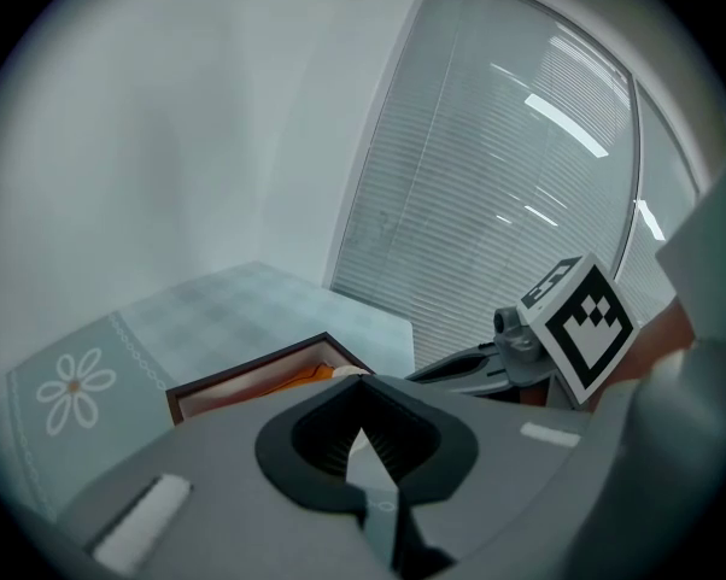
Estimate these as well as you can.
<question>Does the point at <443, 138> sit beyond the 40 in mark from the camera?
a) No b) Yes</question>
<answer>a) No</answer>
<question>Taking the point at <516, 371> as the closer one, how much farther is the point at <327, 214>?
a) 17.3 in b) 8.3 in</question>
<answer>a) 17.3 in</answer>
<question>What depth does the camera see the point at <446, 303> at?
a) 12.9 in b) 22.2 in</question>
<answer>b) 22.2 in</answer>
<question>distance camera the point at <411, 185>
a) 18.9 in b) 10.2 in</question>
<answer>a) 18.9 in</answer>
